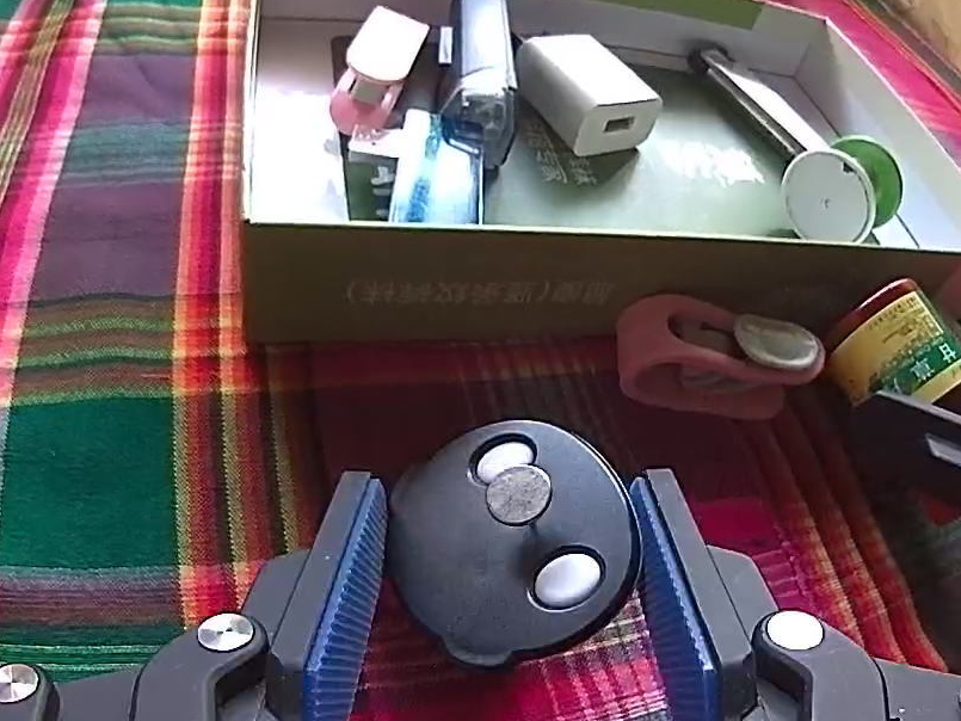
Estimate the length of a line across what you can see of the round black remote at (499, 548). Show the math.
Real size ≈ 3.9 cm
Edge pixels: (401, 597), (625, 486)
Size in the image = √((625 − 401)² + (597 − 486)²) = 250 px
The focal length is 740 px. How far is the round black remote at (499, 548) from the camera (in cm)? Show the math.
Depth = focal length × real size ÷ size in the image = 740 × 3.9 ÷ 250 = 11.5 cm
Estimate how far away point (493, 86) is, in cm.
19.2
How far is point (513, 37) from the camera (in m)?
0.266
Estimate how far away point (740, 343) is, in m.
0.162
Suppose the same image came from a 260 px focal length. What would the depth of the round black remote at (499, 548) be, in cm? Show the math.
Depth = focal length × real size ÷ size in the image = 260 × 3.9 ÷ 250 = 4.1 cm
